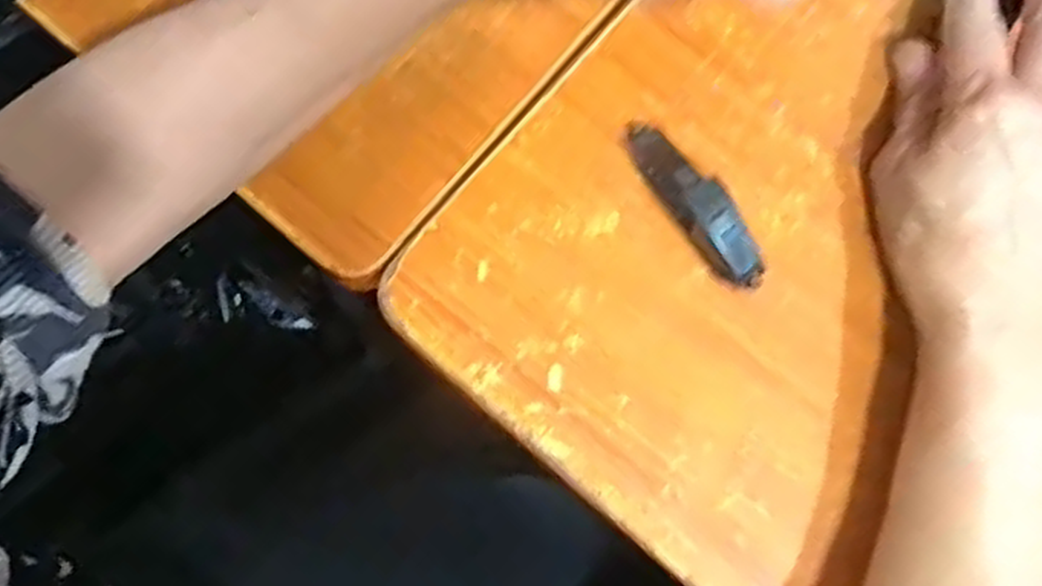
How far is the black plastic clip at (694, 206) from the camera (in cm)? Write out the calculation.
Opposite edges: (634, 123), (760, 282)
Real span ≈ 8.3 cm
Apparent span = sqrt((760 - 634)^2 + (282 - 123)^2) = 203 px
Focal length ≈ 900 px
Distance from the camera = focal length * real span / apparent span = 900 * 8.3 / 203 = 36.8 cm
